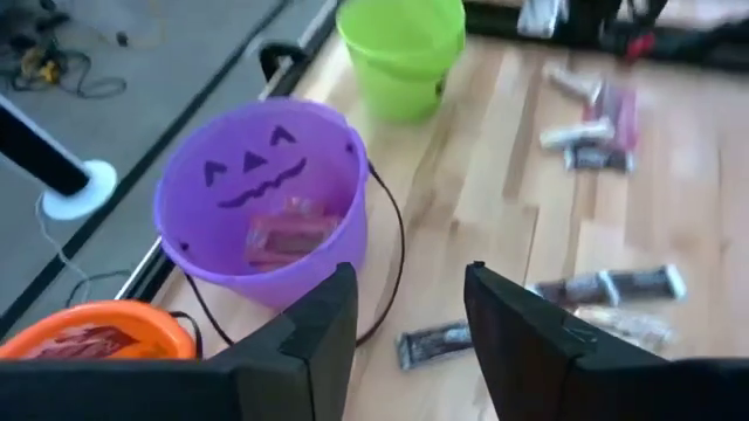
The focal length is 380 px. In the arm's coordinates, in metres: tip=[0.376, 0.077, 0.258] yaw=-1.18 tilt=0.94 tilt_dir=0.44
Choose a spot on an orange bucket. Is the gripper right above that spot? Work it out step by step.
Orange bucket: at (102, 329)
Spot straight below the gripper: (411, 405)
Offset right in the picture ≈ -0.221 m
Offset up in the picture ≈ 0.038 m
Picture right, in the arm's axes = (cos(yaw), sin(yaw)) = (cos(-1.18), sin(-1.18)) = (0.381, -0.925)
Picture up, in the arm's axes = (-sin(yaw), cos(yaw)) = (0.925, 0.381)
Move = offset right × picture right + offset up × picture up = -0.221 × (0.381, -0.925) + 0.038 × (0.925, 0.381) = (-0.049, 0.219) m
New position = tip + move = (0.376, 0.077) + (-0.049, 0.219) = (0.327, 0.296) m
Distance to move = √((-0.049)² + 0.219²) = 0.224 m
Lined up (within 0.02 m)? 0.224 ≥ 0.02, so no
